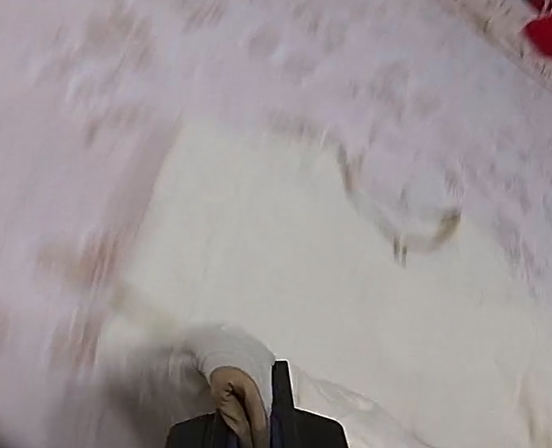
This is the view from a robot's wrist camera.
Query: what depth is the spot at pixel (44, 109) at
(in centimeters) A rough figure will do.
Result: 40 centimeters.
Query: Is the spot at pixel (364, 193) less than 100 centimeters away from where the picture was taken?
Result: yes
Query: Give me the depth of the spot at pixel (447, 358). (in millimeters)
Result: I'd estimate 437 millimeters.
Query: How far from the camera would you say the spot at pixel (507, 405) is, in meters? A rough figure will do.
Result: About 0.44 meters.
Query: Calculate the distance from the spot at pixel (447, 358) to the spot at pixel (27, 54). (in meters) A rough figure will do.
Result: Somewhere around 0.50 meters.
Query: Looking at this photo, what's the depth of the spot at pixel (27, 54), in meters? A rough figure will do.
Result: Maybe 0.43 meters.
